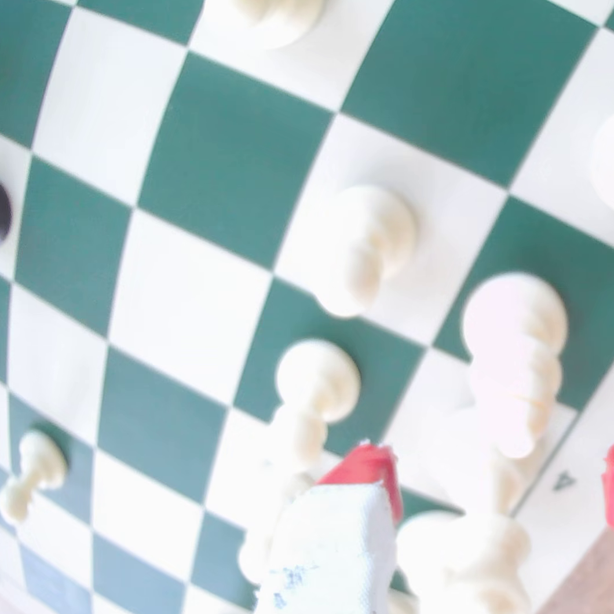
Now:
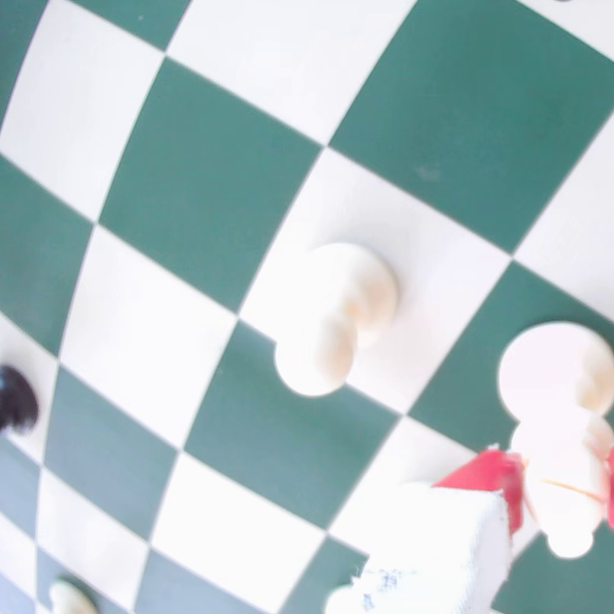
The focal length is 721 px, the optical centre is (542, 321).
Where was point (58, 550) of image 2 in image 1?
[26, 388]
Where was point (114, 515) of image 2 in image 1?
[75, 315]
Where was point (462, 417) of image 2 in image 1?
[392, 107]
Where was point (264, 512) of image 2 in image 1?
[211, 262]
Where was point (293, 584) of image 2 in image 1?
[243, 353]
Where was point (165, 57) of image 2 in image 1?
out of view
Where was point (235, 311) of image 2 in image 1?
[188, 48]
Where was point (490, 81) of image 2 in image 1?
out of view
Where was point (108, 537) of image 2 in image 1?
[70, 349]
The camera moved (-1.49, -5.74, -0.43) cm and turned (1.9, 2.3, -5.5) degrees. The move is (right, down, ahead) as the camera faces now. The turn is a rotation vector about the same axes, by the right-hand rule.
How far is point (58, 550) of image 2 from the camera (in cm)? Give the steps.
Match in image 1: (26, 388)
Lens distortion: too large to triangulate
Depth ≈ 14.9 cm
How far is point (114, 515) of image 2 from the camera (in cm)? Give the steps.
Match in image 1: (75, 315)
Lens distortion: too large to triangulate
Depth ≈ 14.3 cm
